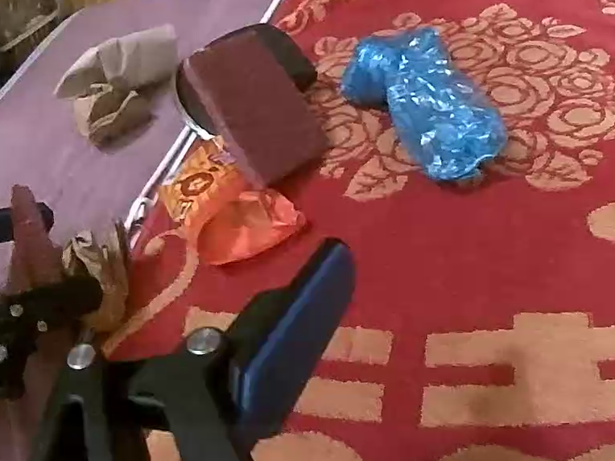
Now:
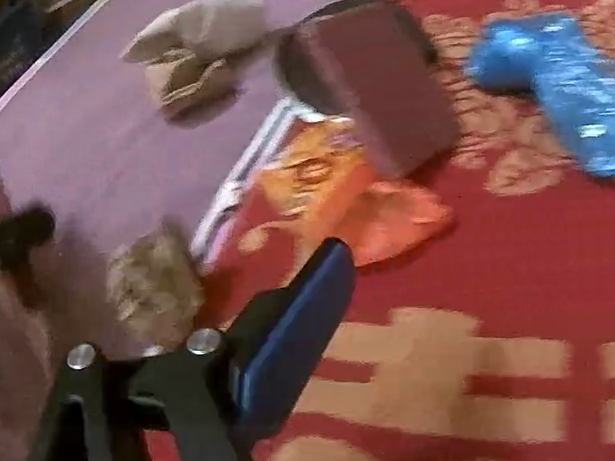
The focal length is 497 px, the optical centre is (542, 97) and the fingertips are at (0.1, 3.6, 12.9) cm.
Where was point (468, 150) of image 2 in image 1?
[333, 160]
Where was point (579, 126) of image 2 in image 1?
[421, 134]
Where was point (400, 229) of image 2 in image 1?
[260, 232]
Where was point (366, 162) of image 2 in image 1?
[239, 175]
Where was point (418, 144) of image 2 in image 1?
[281, 157]
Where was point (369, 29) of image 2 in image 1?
[244, 56]
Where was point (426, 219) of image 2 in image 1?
[282, 223]
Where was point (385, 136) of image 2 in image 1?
[249, 151]
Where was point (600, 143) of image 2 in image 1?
[435, 149]
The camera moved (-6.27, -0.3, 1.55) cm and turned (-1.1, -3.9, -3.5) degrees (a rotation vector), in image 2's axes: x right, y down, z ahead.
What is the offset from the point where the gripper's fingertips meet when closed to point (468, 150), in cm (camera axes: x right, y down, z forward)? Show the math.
Match in image 1: (333, 160)
Lens distortion: too large to triangulate
Depth by eye ≈ 25.0 cm
Right of the camera = (x - centre x) * depth / focal length = (468 - 542) * 25.0 / 497 = -3.7 cm
Down from the camera = (y - centre y) * depth / focal length = (150 - 97) * 25.0 / 497 = 2.7 cm
From the fingertips = (right, down, depth) - fingertips = (-3.7, 2.7, 25.0) - (0.1, 3.6, 12.9) = (-3.8, -0.9, 12.1) cm
Is that point where the fingertips would close? no
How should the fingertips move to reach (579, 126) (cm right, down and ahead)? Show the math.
Match in image 1: (421, 134)
Lens distortion: small
Without the rotation = (421, 134) rotated by (1.1, 3.9, 3.5) degrees = (455, 118)
Disparity in x = 455 - 579 = -124 px
Pixels from centre = 455 - 542 = -87 px
Depth = (focal length * move right - pixels from centre * move ahead) / disparity = (497 * (-6.27) - (-87) * 1.55) / (-124) = (-3116.19 - (-134.85)) / (-124) = -2981.34 / (-124) = 24.0 cm
Right of the camera = (x - centre x) * depth / focal length = (579 - 542) * 24.0 / 497 = 1.8 cm
Down from the camera = (y - centre y) * depth / focal length = (126 - 97) * 24.0 / 497 = 1.4 cm
From the fingertips = (right, down, depth) - fingertips = (1.8, 1.4, 24.0) - (0.1, 3.6, 12.9) = (1.7, -2.2, 11.1) cm
Is that point where the fingertips would close? no
